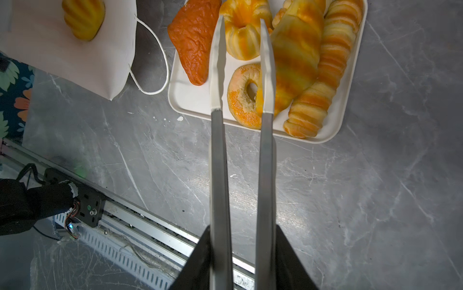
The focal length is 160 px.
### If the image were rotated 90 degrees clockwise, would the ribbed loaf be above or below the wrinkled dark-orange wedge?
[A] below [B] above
A

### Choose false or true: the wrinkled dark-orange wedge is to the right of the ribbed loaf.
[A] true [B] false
B

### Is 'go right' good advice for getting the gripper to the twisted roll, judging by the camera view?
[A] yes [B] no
A

